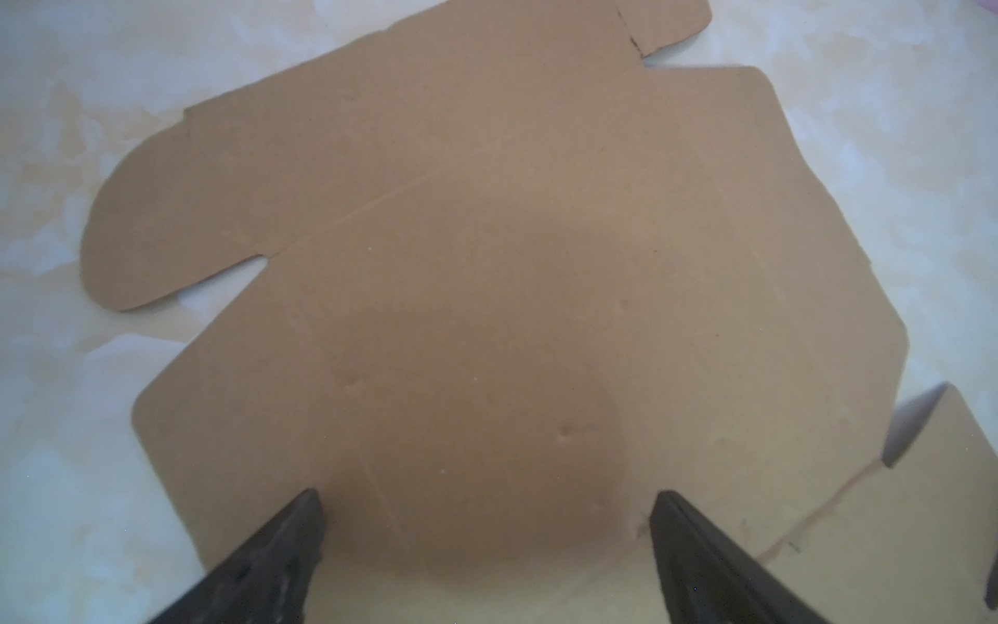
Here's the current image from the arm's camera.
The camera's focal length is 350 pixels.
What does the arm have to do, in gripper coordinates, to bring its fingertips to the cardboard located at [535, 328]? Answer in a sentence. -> In the end effector's own frame, reaching the cardboard located at [535, 328] takes a move of 16mm right, 36mm up and 31mm forward.
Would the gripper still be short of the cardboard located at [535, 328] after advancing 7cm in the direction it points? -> no
